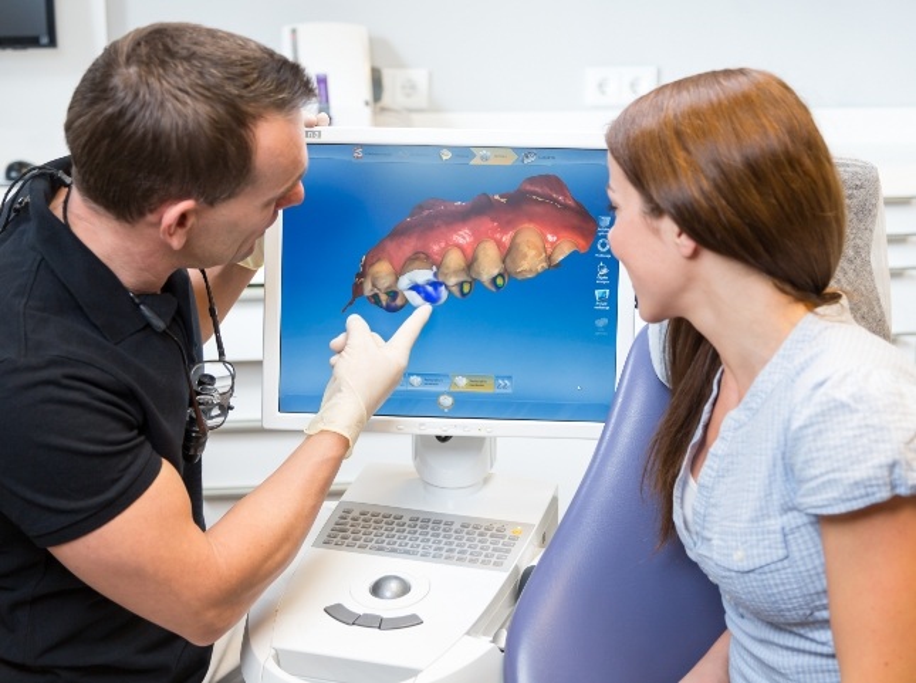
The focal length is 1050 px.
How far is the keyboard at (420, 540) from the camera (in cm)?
136.5
